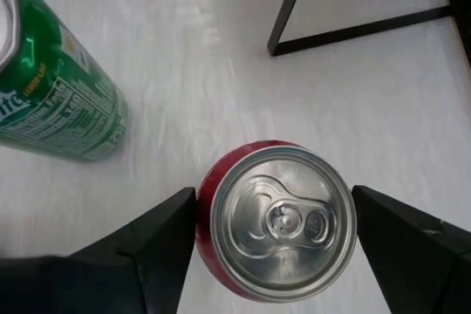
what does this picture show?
it's a view from above of black gripper fingers on either side of a red can, with a green can nearby on a pale surface.

I want to know how far the red can at column 282, row 221 is from the camera.
Approx. 3.7 in.

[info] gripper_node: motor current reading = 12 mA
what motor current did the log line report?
the log line reported a motor current of 12 mA.

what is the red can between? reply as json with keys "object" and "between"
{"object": "red can", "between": "two black gripper fingers"}

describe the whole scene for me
a red can with a silver top sits between two black gripper fingers, seen from above. a green can is at the upper left, partly cut off by the edge of the view. the surface is pale, and a thin black bent bar shows at the top right.

